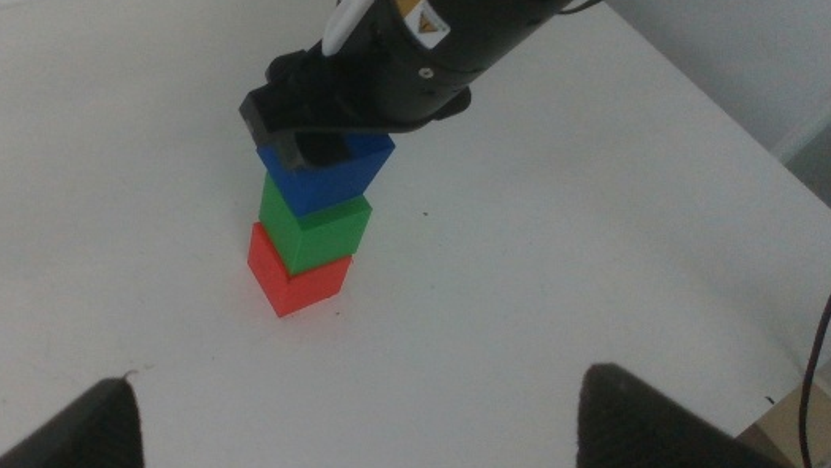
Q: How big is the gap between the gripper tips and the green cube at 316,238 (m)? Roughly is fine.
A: Approximately 0.31 m.
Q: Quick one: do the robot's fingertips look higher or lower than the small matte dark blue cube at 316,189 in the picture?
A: Lower.
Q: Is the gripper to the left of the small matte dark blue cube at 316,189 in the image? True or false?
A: False.
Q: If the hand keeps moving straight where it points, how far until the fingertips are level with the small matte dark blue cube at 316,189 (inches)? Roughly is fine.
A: Approximately 11 in.
